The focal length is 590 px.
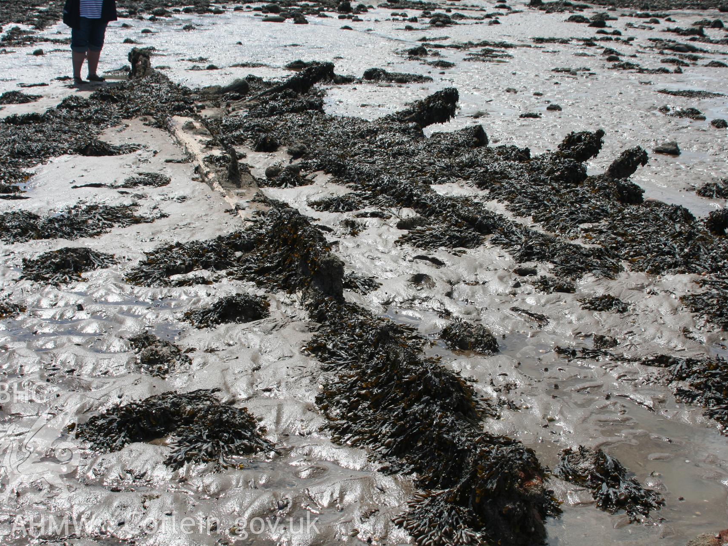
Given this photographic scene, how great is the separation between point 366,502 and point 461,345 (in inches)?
70.9

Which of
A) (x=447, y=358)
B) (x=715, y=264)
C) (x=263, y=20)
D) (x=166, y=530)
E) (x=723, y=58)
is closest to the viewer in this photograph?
(x=166, y=530)

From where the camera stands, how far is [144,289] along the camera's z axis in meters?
5.50

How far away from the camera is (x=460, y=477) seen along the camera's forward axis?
10.6 feet

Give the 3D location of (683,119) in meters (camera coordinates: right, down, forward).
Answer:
(6.05, -2.91, 11.09)

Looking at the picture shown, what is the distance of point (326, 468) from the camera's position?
3.48 meters

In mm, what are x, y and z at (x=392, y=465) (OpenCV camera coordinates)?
(167, 1138, 3505)

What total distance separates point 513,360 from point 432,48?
15897 millimetres

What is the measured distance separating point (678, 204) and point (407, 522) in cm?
656

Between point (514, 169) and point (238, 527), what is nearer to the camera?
point (238, 527)

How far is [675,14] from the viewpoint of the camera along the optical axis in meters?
26.4

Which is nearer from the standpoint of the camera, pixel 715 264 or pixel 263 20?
pixel 715 264

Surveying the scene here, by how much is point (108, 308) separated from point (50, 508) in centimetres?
237

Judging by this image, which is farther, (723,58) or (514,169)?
(723,58)

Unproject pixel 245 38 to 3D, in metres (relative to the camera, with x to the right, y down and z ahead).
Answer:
(-3.89, -7.75, 19.65)

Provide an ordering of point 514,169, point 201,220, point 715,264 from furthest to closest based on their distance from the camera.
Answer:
point 514,169 > point 201,220 > point 715,264

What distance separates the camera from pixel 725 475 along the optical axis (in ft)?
11.4

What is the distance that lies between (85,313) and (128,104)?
25.6 feet

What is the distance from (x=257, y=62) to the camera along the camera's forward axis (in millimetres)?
16051

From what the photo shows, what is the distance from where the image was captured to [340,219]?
7158mm

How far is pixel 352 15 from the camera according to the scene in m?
24.6

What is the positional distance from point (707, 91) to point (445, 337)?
1193 cm

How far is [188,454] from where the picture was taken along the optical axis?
355 cm
